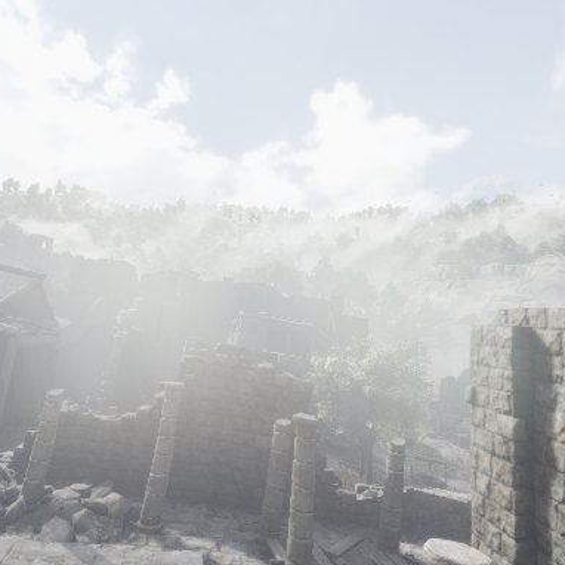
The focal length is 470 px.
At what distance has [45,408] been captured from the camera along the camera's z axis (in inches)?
554

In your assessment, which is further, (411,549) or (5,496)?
(411,549)

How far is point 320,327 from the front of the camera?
69.2 metres

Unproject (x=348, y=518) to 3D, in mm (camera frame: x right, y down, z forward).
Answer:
(2145, 7969, 18132)

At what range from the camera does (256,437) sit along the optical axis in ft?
57.9

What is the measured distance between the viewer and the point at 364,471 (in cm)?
3398

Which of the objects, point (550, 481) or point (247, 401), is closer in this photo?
point (550, 481)

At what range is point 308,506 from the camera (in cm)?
1172

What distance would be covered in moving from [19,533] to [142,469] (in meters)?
4.50

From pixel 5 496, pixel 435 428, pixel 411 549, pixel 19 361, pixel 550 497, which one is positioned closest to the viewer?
pixel 550 497

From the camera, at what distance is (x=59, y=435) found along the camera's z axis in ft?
54.2

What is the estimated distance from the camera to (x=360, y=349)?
32626mm

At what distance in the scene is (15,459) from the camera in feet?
53.3

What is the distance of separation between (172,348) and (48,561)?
45.6 metres

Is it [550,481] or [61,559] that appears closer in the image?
[550,481]

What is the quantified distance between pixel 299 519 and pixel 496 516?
176 inches

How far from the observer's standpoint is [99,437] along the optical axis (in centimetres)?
1678

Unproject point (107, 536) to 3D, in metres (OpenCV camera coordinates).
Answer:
(-4.76, 6.64, 13.49)

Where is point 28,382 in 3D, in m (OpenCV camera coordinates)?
(-15.75, 6.00, 29.27)

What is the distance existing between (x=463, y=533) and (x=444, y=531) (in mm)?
666

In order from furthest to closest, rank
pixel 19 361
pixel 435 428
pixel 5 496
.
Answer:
1. pixel 435 428
2. pixel 19 361
3. pixel 5 496

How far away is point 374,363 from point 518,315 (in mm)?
20491

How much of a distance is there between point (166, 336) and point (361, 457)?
87.8 feet
